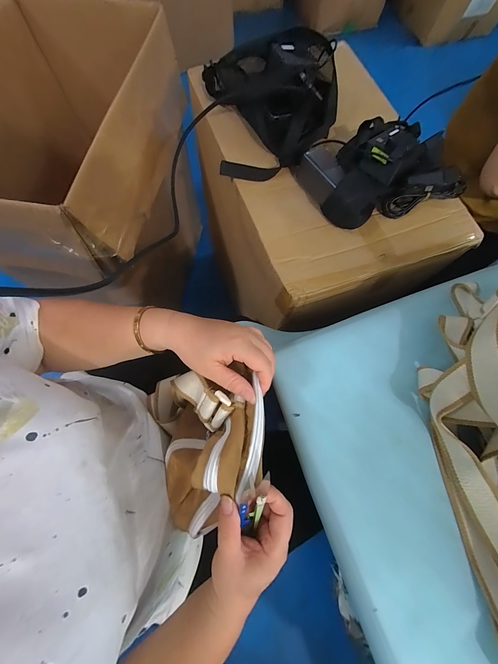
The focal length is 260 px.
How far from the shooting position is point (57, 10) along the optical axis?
0.664 meters

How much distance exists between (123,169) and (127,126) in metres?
0.085

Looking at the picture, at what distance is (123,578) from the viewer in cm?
21.6

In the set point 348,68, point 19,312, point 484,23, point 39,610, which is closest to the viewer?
point 39,610

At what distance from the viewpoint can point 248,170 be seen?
502 millimetres

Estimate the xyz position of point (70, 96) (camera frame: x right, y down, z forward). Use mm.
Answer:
(-606, -800, 898)

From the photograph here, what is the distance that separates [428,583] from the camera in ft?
0.958

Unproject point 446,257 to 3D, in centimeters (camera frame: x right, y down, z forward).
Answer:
(37.0, -13.9, 49.6)

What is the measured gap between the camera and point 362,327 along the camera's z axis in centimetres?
38.1

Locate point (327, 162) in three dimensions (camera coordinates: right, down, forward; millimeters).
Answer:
(143, -310, 484)

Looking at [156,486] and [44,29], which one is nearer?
[156,486]

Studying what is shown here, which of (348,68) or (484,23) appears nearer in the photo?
(348,68)

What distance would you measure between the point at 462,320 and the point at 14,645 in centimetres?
52.0

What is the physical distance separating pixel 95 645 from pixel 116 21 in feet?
3.773

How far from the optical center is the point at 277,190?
50.9cm

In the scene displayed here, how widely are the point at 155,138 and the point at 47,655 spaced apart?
862 millimetres

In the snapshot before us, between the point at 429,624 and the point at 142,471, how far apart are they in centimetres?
35.9

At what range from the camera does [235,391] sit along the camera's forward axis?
283mm

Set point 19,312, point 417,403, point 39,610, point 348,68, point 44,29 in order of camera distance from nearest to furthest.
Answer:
1. point 39,610
2. point 19,312
3. point 417,403
4. point 348,68
5. point 44,29

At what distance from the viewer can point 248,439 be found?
0.858 feet

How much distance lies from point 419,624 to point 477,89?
2.948ft

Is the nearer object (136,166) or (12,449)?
(12,449)

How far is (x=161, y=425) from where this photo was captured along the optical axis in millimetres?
408
